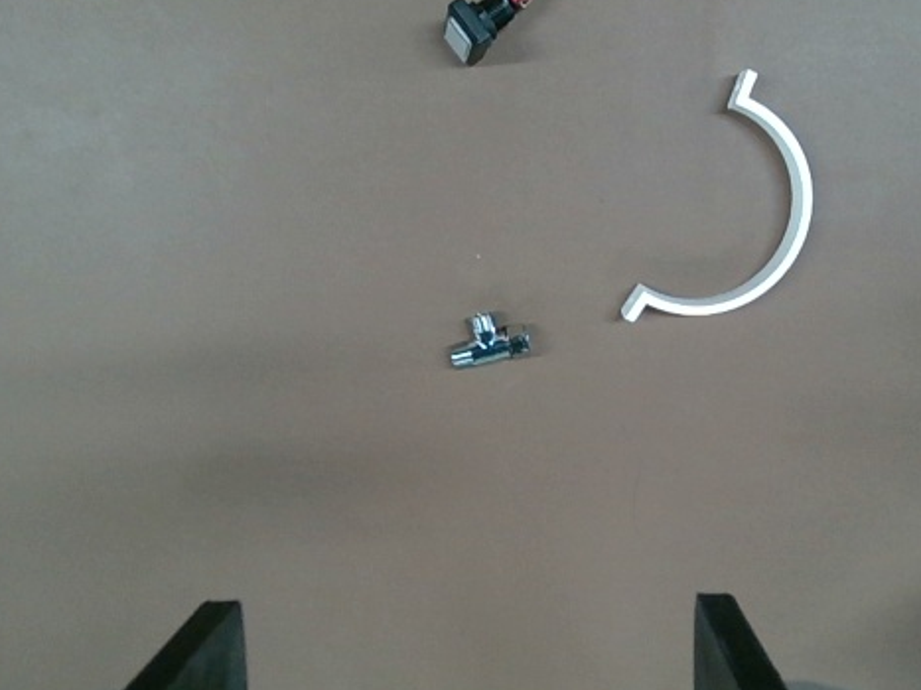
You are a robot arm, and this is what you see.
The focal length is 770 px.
In image space, the end effector points at the small metal fitting at <490, 345> after moving up.
Along its own axes, the gripper should go toward the white curved strip by 0.100 metres right and 0.049 metres up.
Along the gripper's pointing direction, the small metal fitting at <490, 345> lies ahead of the fingertips by 0.406 metres.
